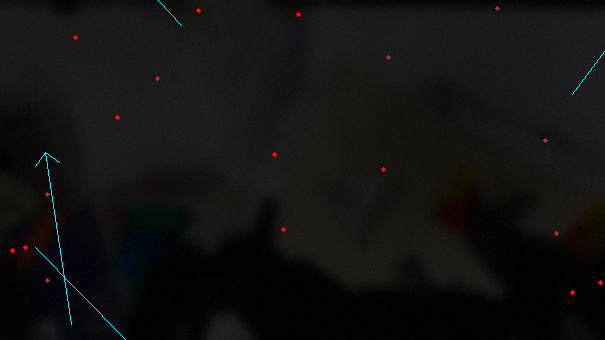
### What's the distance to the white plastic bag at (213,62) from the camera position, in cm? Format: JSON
{"estimate_cm": 32.5}

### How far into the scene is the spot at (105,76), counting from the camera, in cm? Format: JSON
{"estimate_cm": 38.2}

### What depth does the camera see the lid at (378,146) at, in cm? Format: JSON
{"estimate_cm": 17.4}

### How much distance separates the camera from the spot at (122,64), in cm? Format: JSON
{"estimate_cm": 36.9}

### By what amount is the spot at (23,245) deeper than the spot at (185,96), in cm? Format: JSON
{"estimate_cm": 9.6}

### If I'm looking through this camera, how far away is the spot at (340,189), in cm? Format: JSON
{"estimate_cm": 33.4}

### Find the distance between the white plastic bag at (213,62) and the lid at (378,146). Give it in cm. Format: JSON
{"estimate_cm": 21.4}

